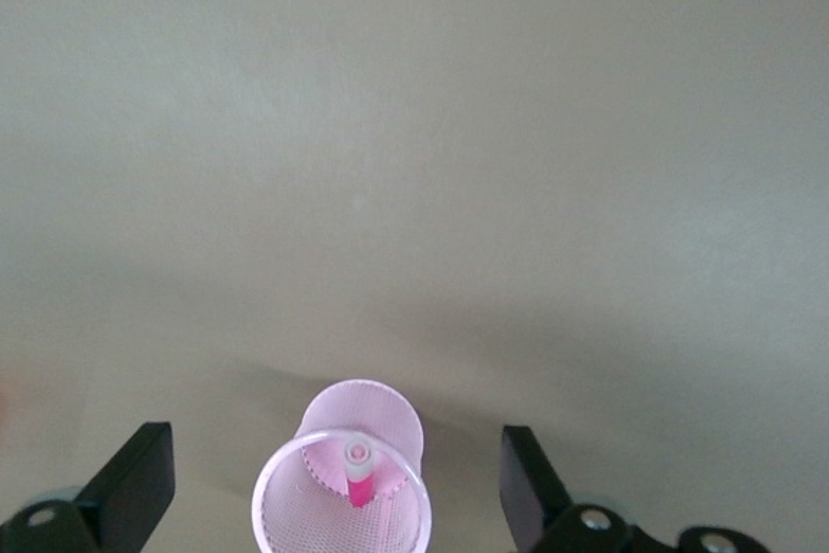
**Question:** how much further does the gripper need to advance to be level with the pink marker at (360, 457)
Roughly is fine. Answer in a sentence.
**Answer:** Depth-wise, along the approach, the pink marker at (360, 457) lies in front of the fingers by 0.11 metres.

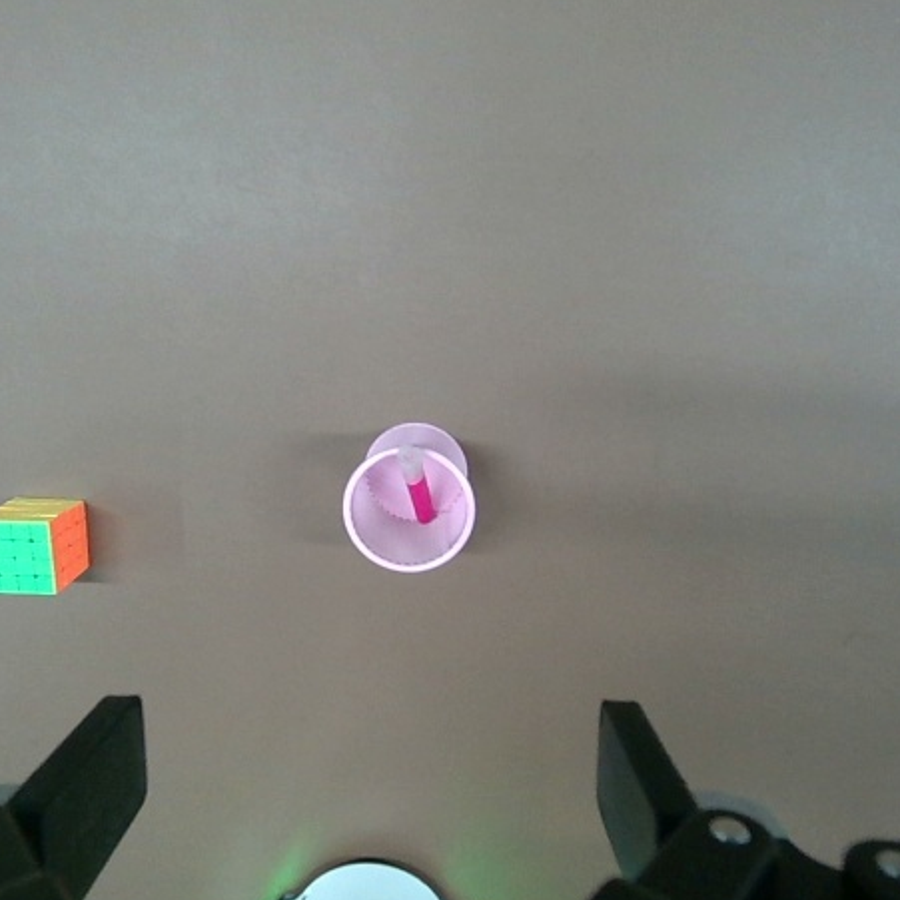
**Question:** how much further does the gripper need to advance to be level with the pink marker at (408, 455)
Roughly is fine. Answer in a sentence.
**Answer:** Depth-wise, along the approach, the pink marker at (408, 455) lies in front of the fingers by 0.35 metres.

